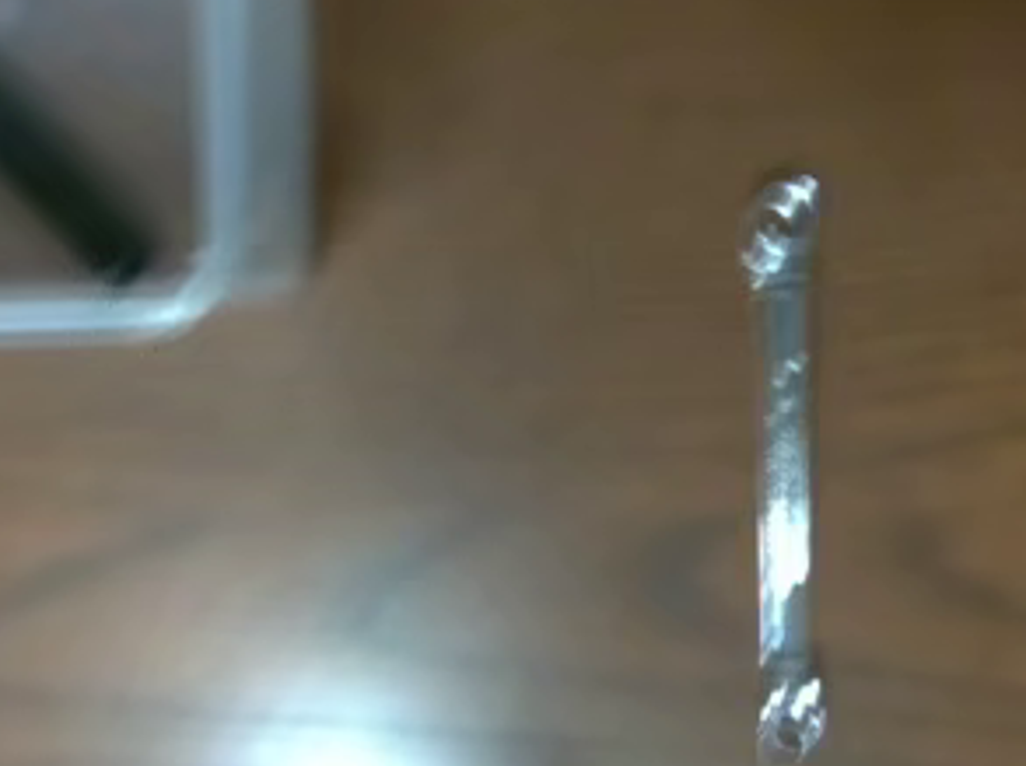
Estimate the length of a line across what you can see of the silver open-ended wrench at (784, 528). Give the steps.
Real size ≈ 17.3 cm
Endpoints: (782, 180), (786, 760)
Size in the image = √((786 - 782)² + (760 - 180)²) = 580 px
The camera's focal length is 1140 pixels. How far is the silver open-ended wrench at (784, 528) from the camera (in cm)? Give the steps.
Depth = focal length × real size / size in the image = 1140 × 17.3 / 580 = 34.0 cm
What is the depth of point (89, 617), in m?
0.350
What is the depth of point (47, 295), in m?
0.334
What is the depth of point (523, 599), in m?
0.346
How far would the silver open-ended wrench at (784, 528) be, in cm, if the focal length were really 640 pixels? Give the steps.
Depth = focal length × real size / size in the image = 640 × 17.3 / 580 = 19.1 cm
